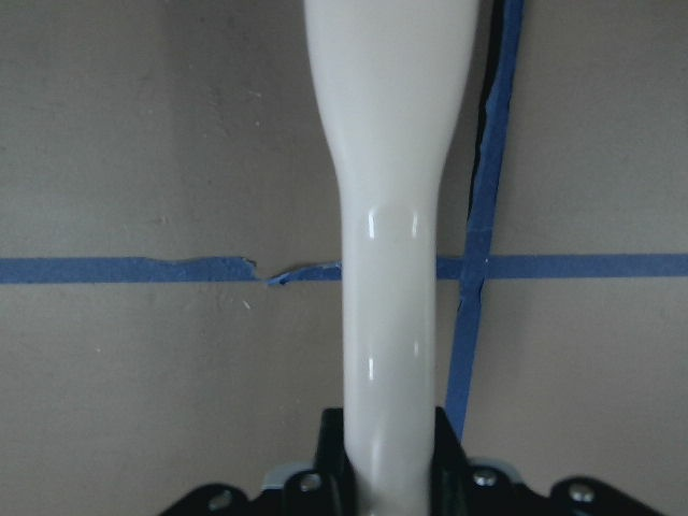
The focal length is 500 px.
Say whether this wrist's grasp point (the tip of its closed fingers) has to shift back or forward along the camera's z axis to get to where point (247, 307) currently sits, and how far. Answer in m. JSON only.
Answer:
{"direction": "forward", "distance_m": 0.031}

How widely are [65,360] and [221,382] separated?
0.199 feet

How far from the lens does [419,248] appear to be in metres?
0.119

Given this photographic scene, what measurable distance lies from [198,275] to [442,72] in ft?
0.378

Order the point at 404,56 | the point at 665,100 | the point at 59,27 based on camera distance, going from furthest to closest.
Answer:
the point at 665,100, the point at 59,27, the point at 404,56

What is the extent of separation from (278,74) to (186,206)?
5.5cm

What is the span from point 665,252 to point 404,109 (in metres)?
0.141

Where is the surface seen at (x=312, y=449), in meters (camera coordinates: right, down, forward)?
(-0.017, 0.086, 0.220)

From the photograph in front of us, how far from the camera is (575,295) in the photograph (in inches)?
7.82

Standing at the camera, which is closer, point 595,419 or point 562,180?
point 562,180

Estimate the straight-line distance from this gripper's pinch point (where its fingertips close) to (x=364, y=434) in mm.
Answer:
39

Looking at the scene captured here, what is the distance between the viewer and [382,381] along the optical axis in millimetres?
122

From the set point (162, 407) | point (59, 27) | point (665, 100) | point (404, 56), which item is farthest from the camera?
point (162, 407)

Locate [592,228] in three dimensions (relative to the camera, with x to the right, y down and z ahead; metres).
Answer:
(0.092, -0.010, 0.188)

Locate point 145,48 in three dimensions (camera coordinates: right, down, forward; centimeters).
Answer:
(-6.3, -6.4, 15.3)

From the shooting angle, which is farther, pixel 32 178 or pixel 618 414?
pixel 618 414

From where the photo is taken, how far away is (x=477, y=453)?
8.94 inches

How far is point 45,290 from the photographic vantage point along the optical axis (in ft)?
0.595

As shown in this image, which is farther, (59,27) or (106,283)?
(106,283)

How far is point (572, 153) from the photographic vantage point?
0.577 ft

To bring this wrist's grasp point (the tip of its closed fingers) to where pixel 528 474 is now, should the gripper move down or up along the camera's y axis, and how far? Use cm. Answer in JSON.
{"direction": "down", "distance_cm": 4.4}

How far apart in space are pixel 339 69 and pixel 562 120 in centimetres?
9.4

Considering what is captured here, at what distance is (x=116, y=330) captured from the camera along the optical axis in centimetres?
19.0

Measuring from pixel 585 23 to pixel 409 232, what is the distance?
102 mm

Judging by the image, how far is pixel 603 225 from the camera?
7.39 inches

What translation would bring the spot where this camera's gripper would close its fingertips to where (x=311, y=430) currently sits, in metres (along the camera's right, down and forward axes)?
(-0.028, 0.016, 0.056)

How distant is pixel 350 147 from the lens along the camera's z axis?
4.66 inches
